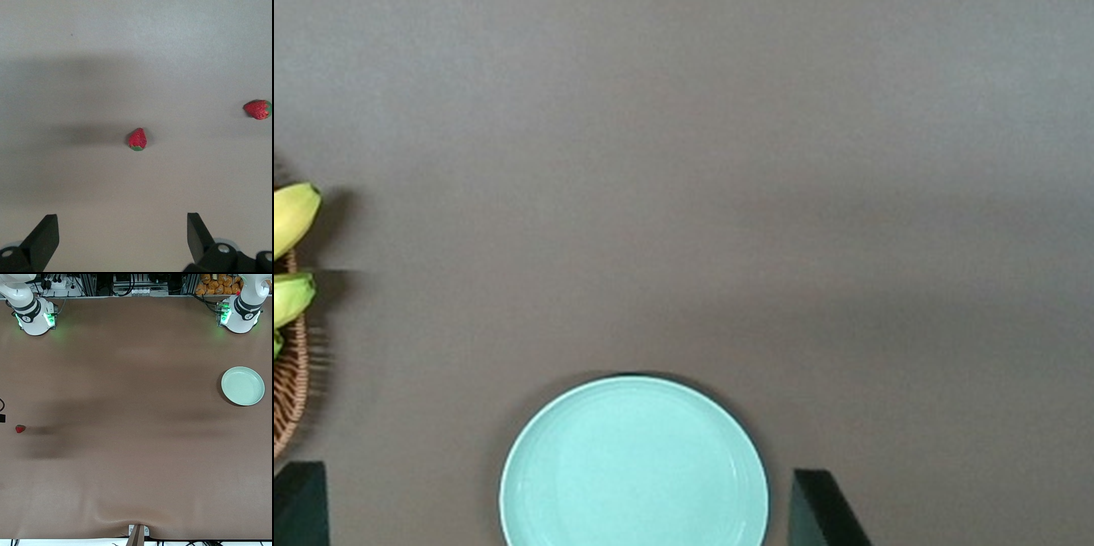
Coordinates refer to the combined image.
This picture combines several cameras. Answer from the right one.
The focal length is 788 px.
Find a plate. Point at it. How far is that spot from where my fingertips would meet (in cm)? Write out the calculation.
Where the fingertips would meet: at (560, 512), depth ≈ 16.4 cm
Plate: at (635, 498), depth ≈ 60.2 cm
Ahead = object depth - fingertip depth = 60.2 - 16.4 = 43.8 cm
Right of the fingertips ≈ 3.0 cm
Down from the fingertips ≈ 15.4 cm
Total distance = √(ahead² + right² + down²) = √(43.8² + 3.0² + 15.4²) = 46.5 cm
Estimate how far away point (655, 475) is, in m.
0.60
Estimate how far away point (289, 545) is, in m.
0.13
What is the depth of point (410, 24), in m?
0.56
